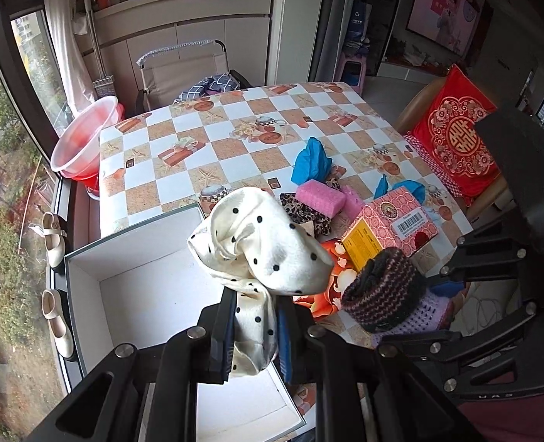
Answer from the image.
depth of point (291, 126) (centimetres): 54.4
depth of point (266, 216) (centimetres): 8.7
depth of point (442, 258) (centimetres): 39.9
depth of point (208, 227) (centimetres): 9.2
